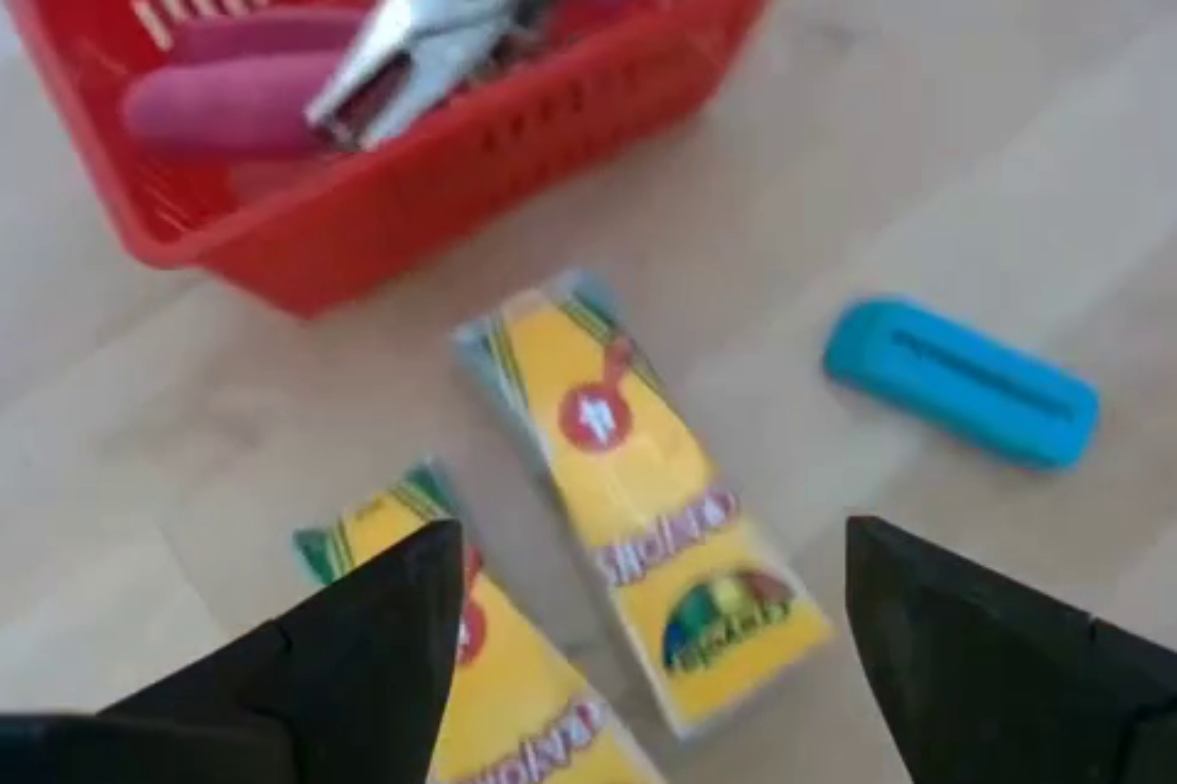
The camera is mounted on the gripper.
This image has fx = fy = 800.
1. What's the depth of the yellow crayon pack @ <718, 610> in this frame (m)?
0.151 m from the camera.
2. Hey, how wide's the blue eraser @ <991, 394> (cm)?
Best guess: 2.2 cm.
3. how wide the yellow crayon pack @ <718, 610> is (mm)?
My estimate is 30 mm.
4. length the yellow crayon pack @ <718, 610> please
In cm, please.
Probably 9.2 cm.
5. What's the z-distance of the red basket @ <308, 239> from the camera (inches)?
It's roughly 6.2 in from the lens.
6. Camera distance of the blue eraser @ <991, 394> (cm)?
Looks like 17.3 cm.
